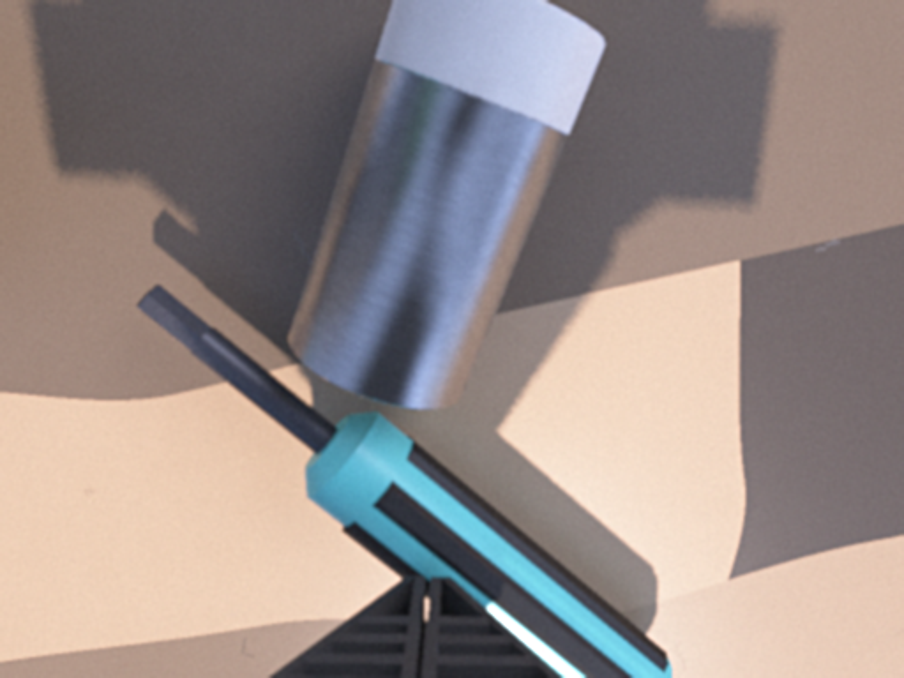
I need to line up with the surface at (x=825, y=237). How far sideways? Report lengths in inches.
Right 2.3 inches

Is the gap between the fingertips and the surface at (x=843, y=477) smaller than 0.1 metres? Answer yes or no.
Yes

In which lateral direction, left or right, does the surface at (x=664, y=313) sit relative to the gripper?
Right

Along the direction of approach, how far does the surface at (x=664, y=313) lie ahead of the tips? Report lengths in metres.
Approximately 0.015 metres

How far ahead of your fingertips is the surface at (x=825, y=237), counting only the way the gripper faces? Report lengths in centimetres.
Approximately 1.4 centimetres

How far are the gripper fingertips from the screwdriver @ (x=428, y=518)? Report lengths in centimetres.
Approximately 1.8 centimetres

